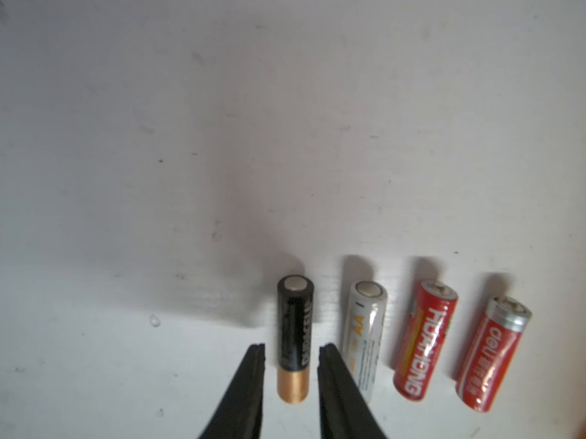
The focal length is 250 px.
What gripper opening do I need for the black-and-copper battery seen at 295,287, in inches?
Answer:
0.5 inches.
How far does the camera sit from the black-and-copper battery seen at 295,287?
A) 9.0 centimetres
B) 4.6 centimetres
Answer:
A)
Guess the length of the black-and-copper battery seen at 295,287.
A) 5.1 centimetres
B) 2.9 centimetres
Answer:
A)
